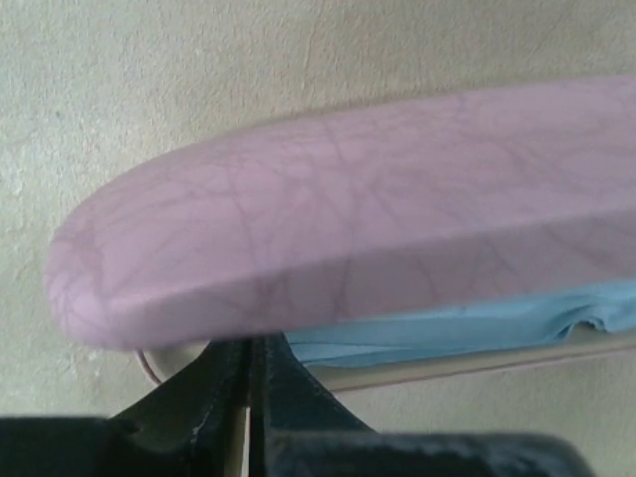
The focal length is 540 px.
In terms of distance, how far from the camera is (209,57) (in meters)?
0.139

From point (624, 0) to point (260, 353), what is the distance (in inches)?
5.27

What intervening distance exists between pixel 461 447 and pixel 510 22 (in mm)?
139

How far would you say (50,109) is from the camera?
137 mm

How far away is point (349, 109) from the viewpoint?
14.7cm

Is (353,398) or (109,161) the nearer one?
(109,161)

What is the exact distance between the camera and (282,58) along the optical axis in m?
0.141

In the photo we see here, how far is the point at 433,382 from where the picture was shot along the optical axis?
0.553 feet

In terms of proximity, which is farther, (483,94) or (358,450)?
(483,94)

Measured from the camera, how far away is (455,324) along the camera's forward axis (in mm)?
160

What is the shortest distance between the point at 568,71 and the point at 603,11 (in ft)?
0.057

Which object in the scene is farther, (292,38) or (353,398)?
(353,398)

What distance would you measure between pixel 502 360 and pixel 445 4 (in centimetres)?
10.4

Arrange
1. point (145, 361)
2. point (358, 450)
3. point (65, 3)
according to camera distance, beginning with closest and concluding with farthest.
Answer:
1. point (358, 450)
2. point (65, 3)
3. point (145, 361)

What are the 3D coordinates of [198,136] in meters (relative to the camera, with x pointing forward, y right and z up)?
(0.143, -0.032, 0.028)

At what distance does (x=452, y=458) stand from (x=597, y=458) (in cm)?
18.0

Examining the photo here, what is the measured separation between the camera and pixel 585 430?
0.588ft

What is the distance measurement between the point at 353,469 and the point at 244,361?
80mm

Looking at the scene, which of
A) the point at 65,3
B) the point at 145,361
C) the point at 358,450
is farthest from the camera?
the point at 145,361

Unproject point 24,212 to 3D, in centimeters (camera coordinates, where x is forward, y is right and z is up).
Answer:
(14.3, -8.1, 0.7)

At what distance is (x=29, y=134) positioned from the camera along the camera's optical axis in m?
0.138

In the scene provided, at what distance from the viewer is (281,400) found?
0.290 feet

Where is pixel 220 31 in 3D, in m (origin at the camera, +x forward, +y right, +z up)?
(0.138, -0.025, 0.054)
